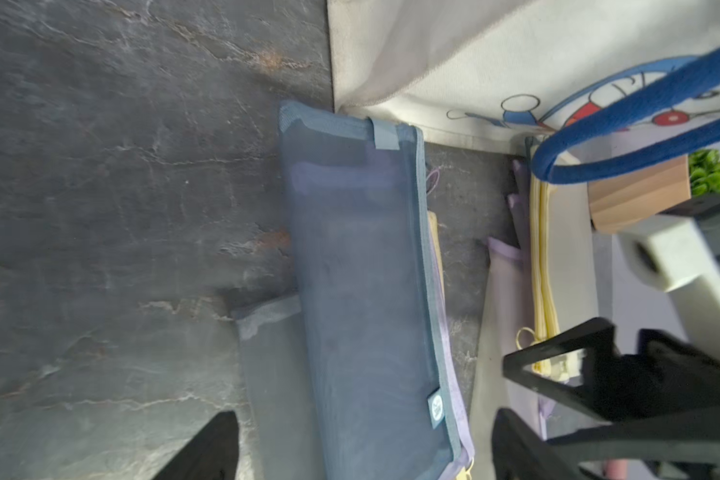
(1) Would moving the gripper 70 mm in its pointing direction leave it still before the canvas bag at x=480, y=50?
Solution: yes
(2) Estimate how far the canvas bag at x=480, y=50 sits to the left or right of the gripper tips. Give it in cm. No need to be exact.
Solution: Approximately 6 cm to the right.
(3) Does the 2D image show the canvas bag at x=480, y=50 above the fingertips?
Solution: Yes.
